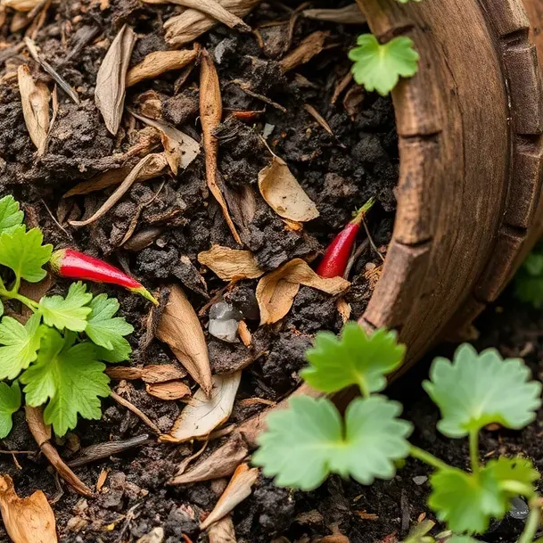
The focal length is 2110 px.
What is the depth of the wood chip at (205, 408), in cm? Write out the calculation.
Edge pixels: (237, 371), (180, 442)
True size ≈ 4.5 cm
Apparent size = √((237 − 180)² + (442 − 371)²) = 91 px
Depth = focal length × true size / apparent size = 2110 × 4.5 / 91 = 104.3 cm
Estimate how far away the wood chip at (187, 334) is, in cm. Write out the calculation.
Edge pixels: (165, 303), (210, 393)
True size ≈ 5.0 cm
Apparent size = √((210 − 165)² + (393 − 303)²) = 101 px
Depth = focal length × true size / apparent size = 2110 × 5.0 / 101 = 104.5 cm
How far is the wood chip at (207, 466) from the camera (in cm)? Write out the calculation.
Edge pixels: (170, 484), (240, 433)
True size ≈ 4.2 cm
Apparent size = √((240 − 170)² + (484 − 433)²) = 87 px
Depth = focal length × true size / apparent size = 2110 × 4.2 / 87 = 101.9 cm
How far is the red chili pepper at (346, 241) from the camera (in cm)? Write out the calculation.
Edge pixels: (371, 197), (331, 278)
True size ≈ 4.5 cm
Apparent size = √((371 − 331)² + (278 − 197)²) = 90 px
Depth = focal length × true size / apparent size = 2110 × 4.5 / 90 = 105.5 cm
